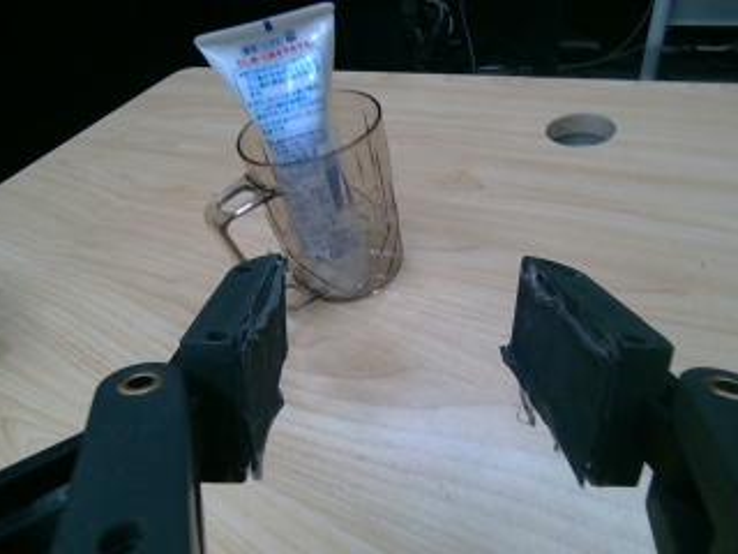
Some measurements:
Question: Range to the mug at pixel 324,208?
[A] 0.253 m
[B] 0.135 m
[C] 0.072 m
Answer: [A] 0.253 m

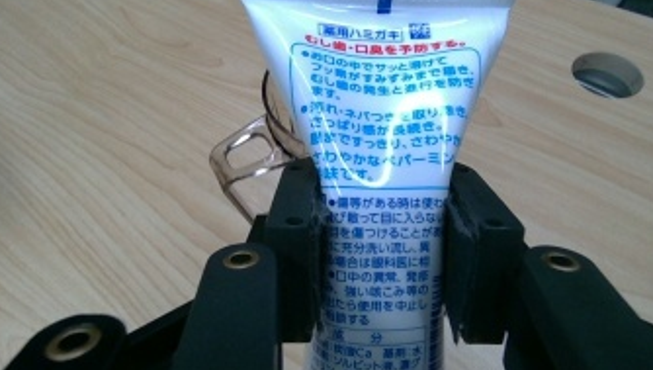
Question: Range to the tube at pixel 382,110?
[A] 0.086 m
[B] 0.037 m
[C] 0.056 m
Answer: [A] 0.086 m

